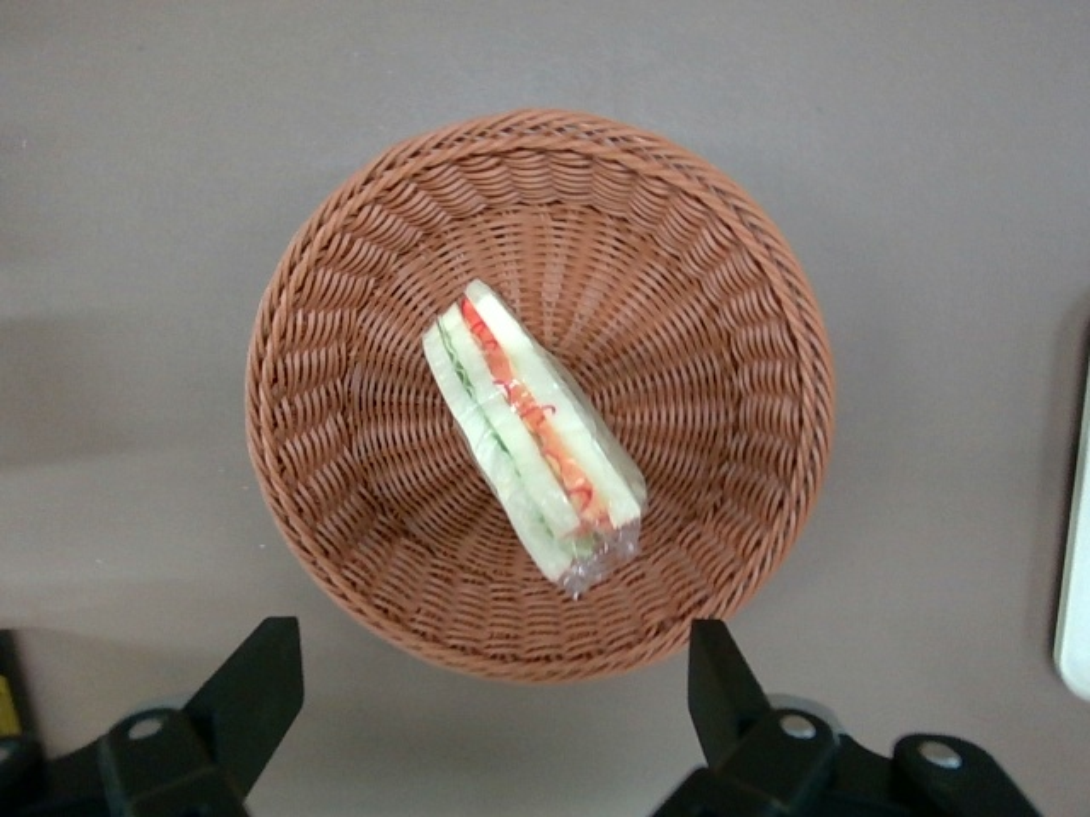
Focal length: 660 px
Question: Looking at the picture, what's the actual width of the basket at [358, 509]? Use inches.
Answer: 11.4 inches

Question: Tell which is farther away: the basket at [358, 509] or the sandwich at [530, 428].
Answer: The basket

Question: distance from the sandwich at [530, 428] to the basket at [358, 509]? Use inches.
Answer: 5.6 inches

